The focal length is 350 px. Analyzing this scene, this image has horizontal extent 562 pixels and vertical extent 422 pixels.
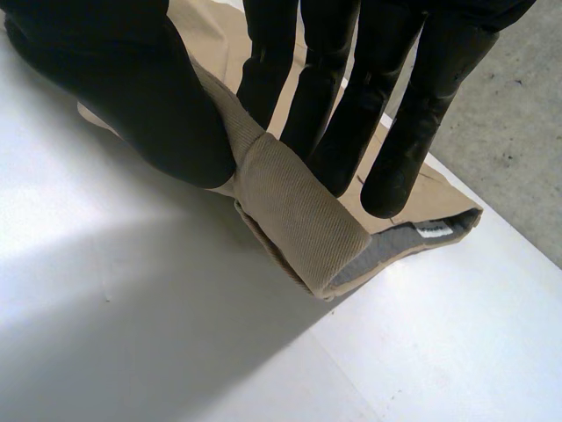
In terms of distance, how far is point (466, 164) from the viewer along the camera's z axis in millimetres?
603

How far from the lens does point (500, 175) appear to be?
0.58 meters

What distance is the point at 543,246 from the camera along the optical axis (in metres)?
0.56

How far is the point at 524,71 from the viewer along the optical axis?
1.744ft

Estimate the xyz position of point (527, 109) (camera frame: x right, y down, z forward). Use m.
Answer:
(0.392, -0.155, 0.538)

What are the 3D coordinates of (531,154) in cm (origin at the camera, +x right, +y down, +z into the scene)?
(40.4, -8.6, 54.5)

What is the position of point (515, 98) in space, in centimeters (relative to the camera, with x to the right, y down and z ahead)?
(37.7, -17.5, 54.4)

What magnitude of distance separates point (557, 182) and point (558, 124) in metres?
0.09

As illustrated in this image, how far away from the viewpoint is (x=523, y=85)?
0.54 metres

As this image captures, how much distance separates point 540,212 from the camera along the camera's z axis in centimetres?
55.2

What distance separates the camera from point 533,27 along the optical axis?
20.33 inches

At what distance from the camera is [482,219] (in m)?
0.51

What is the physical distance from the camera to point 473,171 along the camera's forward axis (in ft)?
1.96
